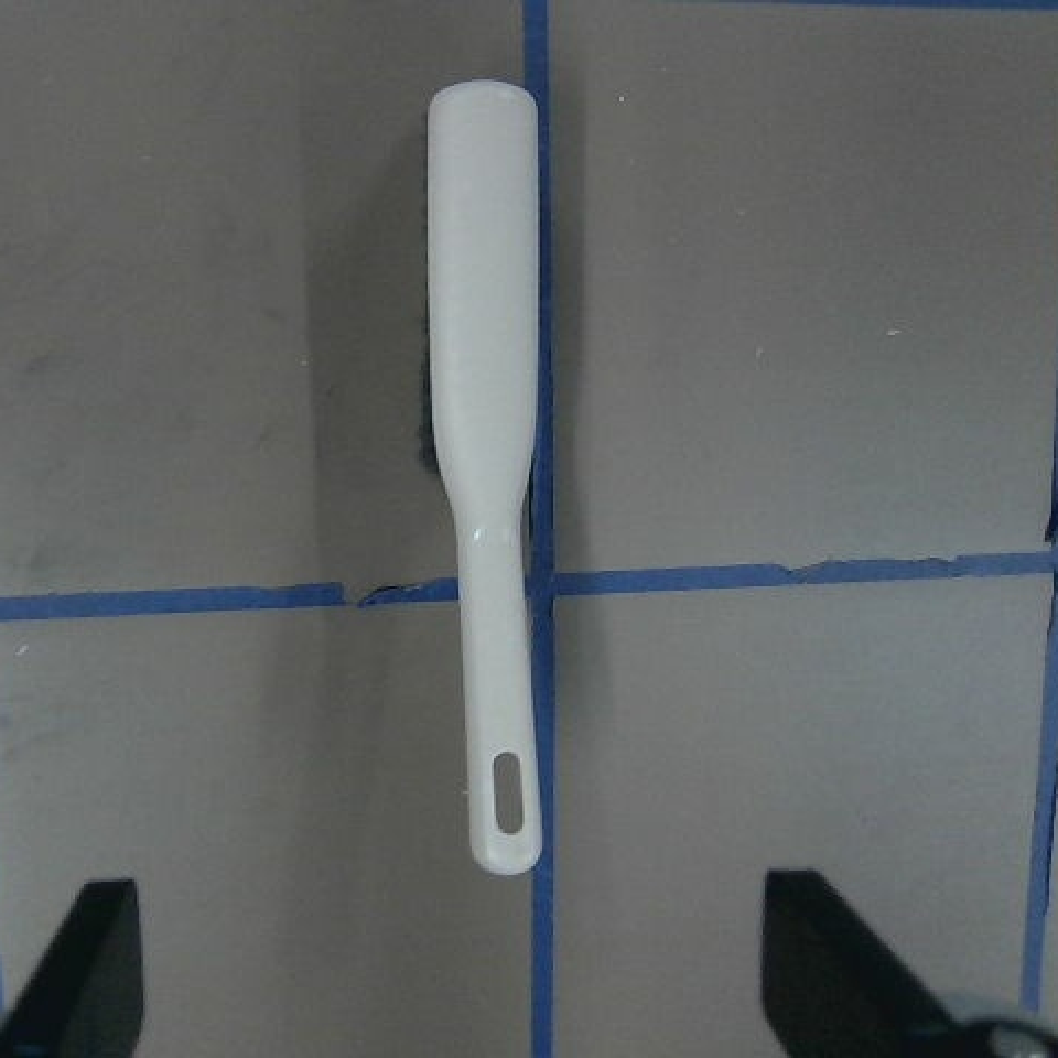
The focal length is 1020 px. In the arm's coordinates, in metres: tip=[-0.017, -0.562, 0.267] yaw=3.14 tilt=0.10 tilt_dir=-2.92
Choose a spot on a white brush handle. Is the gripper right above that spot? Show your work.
White brush handle: pixel (481, 120)
Going straight down, the gripper lands at: (340, 625)
Gap right in the picture ≈ 0.049 m
Gap up in the picture ≈ 0.186 m
Picture right, in the arm's axes = (cos(yaw), sin(yaw)) = (cos(3.14), sin(3.14)) = (-1.000, 0.002)
Picture up, in the arm's axes = (-sin(yaw), cos(yaw)) = (-0.002, -1.000)
Move = gap right × picture right + gap up × picture up = 0.049 × (-1.000, 0.002) + 0.186 × (-0.002, -1.000) = (-0.049, -0.186) m
Target = tip + move = (-0.017, -0.562) + (-0.049, -0.186) = (-0.066, -0.748) m
Distance to move = √((-0.049)² + (-0.186)²) = 0.192 m
Lined up (within 0.02 m)? 0.192 ≥ 0.02, so no
